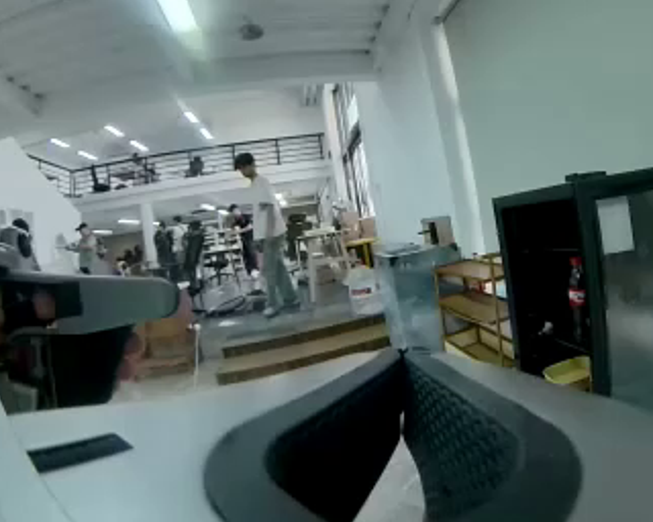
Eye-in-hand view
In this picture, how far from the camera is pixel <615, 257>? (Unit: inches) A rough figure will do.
18 in
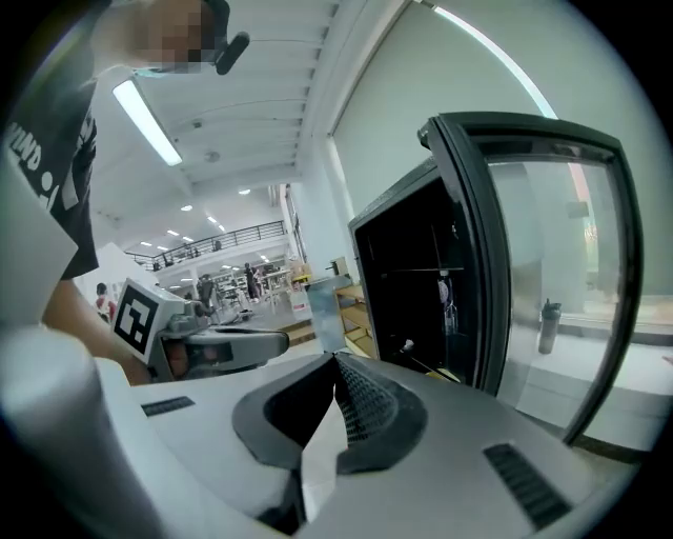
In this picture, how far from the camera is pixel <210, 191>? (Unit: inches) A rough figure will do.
87 in
